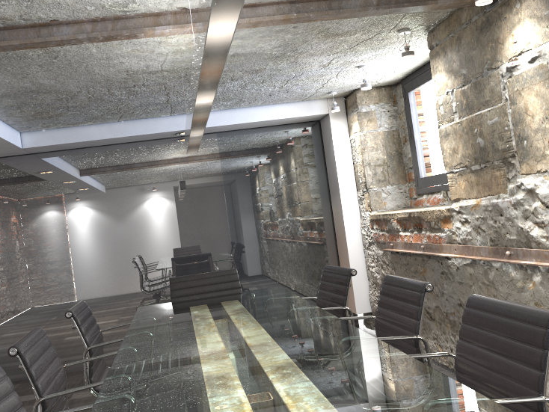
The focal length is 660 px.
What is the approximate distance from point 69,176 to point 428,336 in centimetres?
344

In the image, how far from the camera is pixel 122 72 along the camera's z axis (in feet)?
13.1

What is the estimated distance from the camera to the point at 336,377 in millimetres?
1791

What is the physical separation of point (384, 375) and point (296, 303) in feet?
5.35

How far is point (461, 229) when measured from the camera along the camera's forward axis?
12.9 ft

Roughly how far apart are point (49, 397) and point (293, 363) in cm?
86

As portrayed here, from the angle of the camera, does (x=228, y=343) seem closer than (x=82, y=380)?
Yes

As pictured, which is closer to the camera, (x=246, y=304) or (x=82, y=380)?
(x=246, y=304)

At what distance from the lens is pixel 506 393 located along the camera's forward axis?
178 cm

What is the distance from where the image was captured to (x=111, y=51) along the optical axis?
11.6ft

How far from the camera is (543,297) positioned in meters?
3.15

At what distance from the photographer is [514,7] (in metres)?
3.07

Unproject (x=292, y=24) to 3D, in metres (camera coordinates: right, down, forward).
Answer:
(0.10, -0.96, 3.48)

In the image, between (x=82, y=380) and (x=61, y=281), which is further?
(x=61, y=281)

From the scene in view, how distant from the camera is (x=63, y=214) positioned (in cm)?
600

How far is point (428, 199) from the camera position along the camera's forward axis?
5.31 metres

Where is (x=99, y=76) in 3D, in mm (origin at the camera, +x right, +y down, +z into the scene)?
(-1071, -793, 4027)

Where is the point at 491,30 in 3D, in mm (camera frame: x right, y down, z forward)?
(1070, -870, 3304)

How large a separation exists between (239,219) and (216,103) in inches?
48.4

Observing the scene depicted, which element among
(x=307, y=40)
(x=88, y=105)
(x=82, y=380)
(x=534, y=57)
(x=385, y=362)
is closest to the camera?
(x=385, y=362)

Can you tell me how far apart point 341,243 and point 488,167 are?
2.74m

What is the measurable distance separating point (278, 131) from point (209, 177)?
2.57 feet

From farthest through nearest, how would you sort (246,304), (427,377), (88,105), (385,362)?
1. (88,105)
2. (246,304)
3. (385,362)
4. (427,377)
